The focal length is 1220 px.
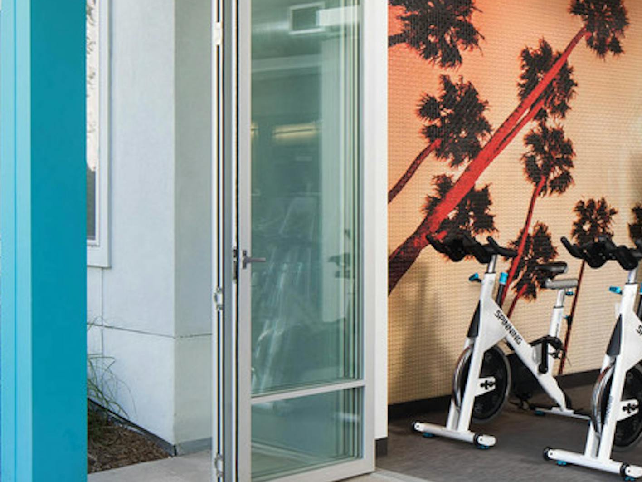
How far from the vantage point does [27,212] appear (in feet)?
14.3

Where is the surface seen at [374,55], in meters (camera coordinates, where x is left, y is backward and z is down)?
(-0.23, -5.18, -0.78)

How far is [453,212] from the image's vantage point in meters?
6.80

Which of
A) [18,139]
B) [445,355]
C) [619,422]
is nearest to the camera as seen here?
[18,139]

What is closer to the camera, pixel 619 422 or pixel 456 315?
pixel 619 422

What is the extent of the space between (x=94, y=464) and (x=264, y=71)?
1.86 m

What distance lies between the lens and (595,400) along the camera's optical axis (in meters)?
5.34

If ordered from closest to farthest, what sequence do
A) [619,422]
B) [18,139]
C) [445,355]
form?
1. [18,139]
2. [619,422]
3. [445,355]

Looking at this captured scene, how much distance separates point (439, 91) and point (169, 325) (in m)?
2.18

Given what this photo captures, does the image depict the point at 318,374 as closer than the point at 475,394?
Yes

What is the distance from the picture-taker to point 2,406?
4483 millimetres

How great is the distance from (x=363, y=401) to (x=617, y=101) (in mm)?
3426

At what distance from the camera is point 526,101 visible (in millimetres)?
7165

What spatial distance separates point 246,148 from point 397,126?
6.56 feet

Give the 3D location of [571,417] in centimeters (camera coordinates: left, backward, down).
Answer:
(-133, -643, 94)

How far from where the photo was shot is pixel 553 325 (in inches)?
235

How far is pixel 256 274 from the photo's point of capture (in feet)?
15.7

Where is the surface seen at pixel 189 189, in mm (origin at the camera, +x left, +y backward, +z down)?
(586, -5448, -227)

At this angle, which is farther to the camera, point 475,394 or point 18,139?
point 475,394

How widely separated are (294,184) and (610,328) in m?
3.76

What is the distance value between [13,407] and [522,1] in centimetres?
410

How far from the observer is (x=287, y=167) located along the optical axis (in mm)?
4887

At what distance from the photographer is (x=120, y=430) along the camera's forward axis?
5.70 m
